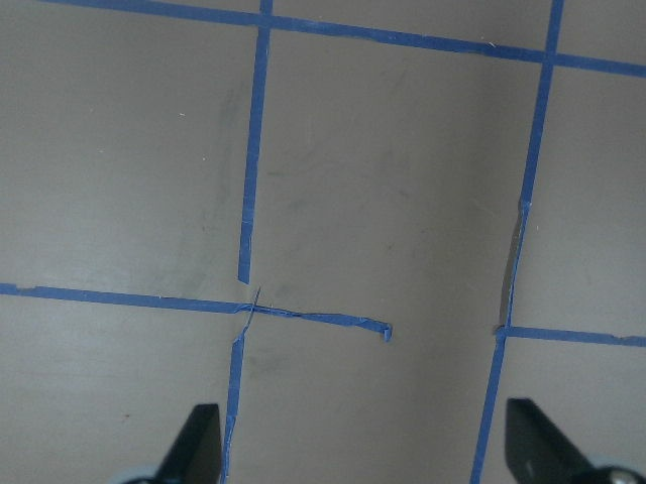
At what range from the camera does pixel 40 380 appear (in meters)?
0.410

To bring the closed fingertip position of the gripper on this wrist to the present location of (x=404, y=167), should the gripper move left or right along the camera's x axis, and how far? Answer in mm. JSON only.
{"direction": "right", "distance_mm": 55}

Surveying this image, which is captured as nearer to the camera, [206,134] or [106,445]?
[206,134]

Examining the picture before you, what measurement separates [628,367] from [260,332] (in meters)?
0.346

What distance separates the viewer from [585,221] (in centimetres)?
41.4

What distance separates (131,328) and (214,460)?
0.996ft

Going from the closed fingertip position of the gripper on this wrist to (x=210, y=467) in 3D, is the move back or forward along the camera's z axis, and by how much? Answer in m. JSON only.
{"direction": "back", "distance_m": 0.029}

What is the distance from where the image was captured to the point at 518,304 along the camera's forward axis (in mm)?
423

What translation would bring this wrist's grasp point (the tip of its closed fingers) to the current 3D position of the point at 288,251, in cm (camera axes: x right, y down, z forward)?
(-4.3, -4.9, 24.3)

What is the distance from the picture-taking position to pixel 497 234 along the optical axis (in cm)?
41.2

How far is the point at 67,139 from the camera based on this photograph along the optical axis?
0.377m

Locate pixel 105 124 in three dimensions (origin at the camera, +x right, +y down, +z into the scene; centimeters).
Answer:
(-17.7, -9.5, 37.7)

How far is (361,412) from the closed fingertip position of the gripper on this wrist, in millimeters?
291

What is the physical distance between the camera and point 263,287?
0.407 m

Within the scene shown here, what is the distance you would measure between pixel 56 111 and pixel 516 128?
14.85 inches

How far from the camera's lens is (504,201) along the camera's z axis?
0.407m

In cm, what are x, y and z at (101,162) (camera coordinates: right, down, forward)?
(-18.2, -6.5, 38.2)

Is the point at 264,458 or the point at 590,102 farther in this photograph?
the point at 264,458

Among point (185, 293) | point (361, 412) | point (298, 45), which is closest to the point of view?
point (298, 45)

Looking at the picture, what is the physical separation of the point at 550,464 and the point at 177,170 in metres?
0.343

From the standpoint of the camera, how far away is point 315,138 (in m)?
0.389

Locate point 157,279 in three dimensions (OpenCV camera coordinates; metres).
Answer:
(-0.143, 0.032, 0.401)

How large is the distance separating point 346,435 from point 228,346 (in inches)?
5.43

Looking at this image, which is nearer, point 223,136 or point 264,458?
point 223,136

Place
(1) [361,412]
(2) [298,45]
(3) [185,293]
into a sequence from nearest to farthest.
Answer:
(2) [298,45]
(3) [185,293]
(1) [361,412]

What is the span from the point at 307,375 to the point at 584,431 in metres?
0.274

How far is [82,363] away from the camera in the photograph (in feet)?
1.342
